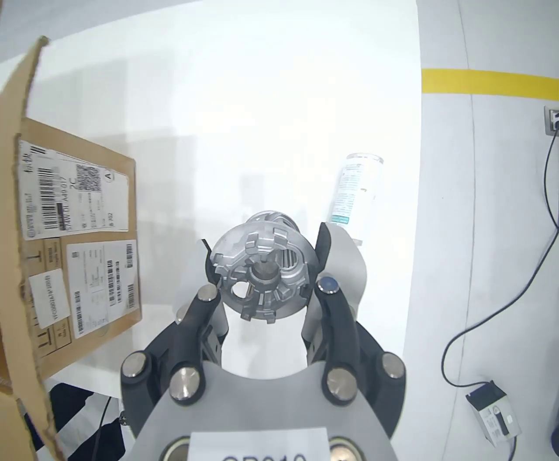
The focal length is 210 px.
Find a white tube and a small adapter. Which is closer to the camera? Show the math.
White tube: pixel (358, 192), depth ≈ 21.3 cm
Small adapter: pixel (493, 411), depth ≈ 70.5 cm
Comparison: 21.3 < 70.5
Closer to the camera: white tube
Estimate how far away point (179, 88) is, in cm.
26.4
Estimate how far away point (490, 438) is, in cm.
71.1
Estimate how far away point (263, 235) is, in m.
0.10
